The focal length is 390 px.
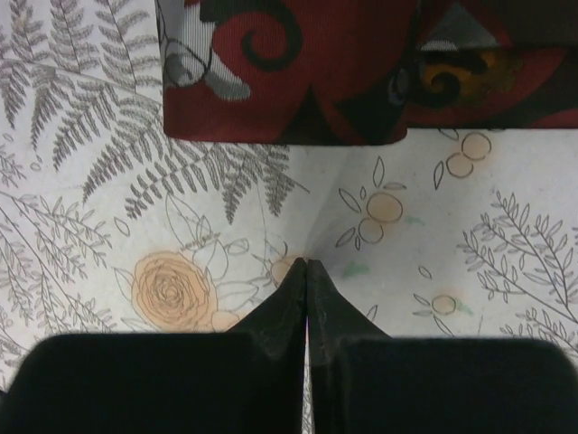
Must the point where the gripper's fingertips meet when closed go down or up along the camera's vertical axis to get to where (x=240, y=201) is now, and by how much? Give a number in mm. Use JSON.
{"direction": "up", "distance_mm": 26}

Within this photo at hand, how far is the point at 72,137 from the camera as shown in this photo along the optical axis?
0.17 m

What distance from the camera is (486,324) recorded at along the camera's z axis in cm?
14.0

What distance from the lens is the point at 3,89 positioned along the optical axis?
0.552 ft

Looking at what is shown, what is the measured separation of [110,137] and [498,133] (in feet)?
0.47

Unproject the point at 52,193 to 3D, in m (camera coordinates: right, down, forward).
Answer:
(-0.102, -0.010, 0.175)

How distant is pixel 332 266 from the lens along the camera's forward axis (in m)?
0.15

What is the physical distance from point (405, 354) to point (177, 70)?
0.09 meters

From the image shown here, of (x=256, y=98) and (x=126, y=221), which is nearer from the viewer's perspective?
(x=256, y=98)

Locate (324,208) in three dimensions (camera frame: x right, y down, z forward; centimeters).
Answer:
(1.3, -0.3, 14.5)

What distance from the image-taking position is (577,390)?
0.098ft

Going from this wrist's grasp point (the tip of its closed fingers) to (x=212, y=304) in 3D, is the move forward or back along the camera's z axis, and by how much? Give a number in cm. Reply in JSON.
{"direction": "forward", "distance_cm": 1.9}

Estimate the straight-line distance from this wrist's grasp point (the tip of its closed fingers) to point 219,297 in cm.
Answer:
4.3

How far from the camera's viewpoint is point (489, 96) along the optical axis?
0.380 ft

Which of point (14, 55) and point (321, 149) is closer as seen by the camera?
point (321, 149)

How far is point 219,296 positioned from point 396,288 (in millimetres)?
73

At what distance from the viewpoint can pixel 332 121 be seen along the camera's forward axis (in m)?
0.10

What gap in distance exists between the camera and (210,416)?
1.18 inches

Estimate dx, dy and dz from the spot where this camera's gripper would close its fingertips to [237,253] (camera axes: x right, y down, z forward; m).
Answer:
(-0.028, -0.005, 0.010)

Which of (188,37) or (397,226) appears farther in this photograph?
(397,226)

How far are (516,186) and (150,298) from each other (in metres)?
0.15

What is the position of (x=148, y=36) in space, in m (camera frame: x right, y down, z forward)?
(-0.051, -0.066, 0.146)

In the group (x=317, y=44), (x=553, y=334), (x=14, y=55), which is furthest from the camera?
(x=14, y=55)

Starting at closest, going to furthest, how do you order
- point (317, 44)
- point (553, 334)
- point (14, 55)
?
point (317, 44) < point (553, 334) < point (14, 55)

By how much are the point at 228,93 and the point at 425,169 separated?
73 millimetres

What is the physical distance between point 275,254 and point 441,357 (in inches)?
4.88

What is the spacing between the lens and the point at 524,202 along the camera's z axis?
0.415 ft
